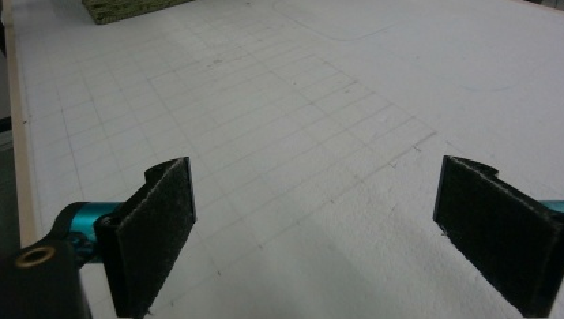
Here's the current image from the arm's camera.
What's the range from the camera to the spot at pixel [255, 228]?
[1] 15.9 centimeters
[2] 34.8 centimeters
[1] 15.9 centimeters
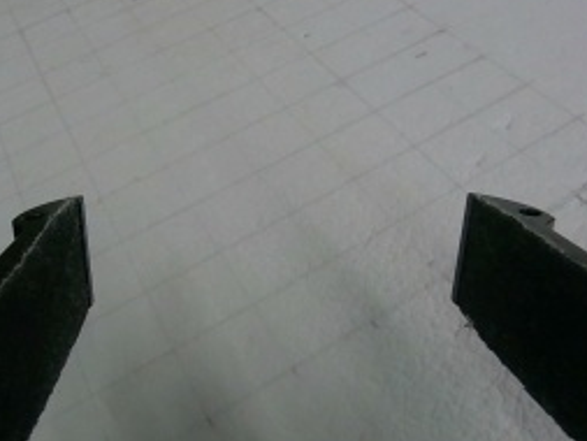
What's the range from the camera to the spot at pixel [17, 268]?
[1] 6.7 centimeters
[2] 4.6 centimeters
[1] 6.7 centimeters
